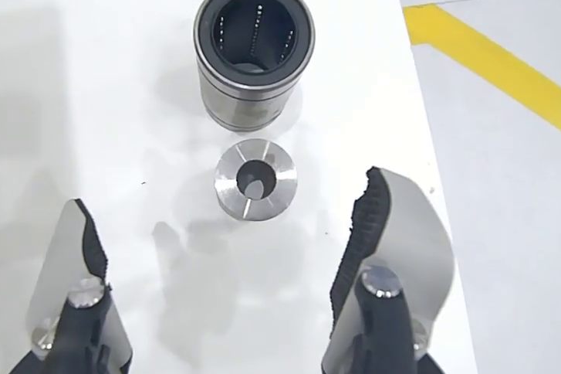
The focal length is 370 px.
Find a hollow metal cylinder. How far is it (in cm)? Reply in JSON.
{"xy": [251, 34], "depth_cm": 18.9}
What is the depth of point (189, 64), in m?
0.223
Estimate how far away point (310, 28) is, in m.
0.153
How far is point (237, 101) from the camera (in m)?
0.167
